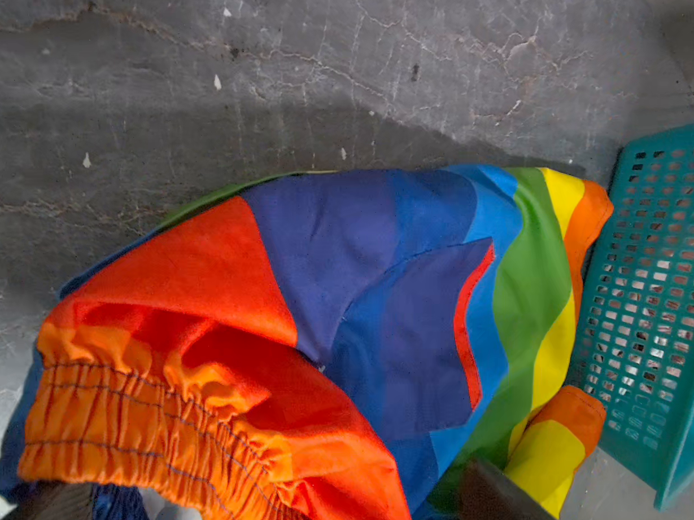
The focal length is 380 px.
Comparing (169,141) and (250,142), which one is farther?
(250,142)

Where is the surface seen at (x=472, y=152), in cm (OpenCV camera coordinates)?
(7.9, -6.6, 27.5)

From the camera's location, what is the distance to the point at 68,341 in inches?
3.28

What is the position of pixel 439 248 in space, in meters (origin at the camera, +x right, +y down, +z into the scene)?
(0.047, -0.006, 0.219)

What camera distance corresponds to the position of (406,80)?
0.721 feet

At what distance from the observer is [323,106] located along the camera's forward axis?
0.184 m

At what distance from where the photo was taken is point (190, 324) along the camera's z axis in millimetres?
107

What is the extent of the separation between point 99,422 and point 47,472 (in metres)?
0.014

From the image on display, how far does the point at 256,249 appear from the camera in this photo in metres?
0.131

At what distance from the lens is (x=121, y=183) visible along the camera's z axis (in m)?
0.127

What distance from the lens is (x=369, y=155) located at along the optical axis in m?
0.210

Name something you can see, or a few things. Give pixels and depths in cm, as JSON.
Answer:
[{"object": "rainbow shorts", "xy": [381, 303], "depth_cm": 22.4}]

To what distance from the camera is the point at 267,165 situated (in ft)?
0.553

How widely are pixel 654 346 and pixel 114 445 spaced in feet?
1.497

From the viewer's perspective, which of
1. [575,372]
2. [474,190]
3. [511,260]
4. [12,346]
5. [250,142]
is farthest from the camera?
[575,372]

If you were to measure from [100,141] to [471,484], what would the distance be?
147 millimetres

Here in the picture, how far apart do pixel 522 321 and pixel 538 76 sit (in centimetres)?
16.9

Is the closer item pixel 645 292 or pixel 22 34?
pixel 22 34
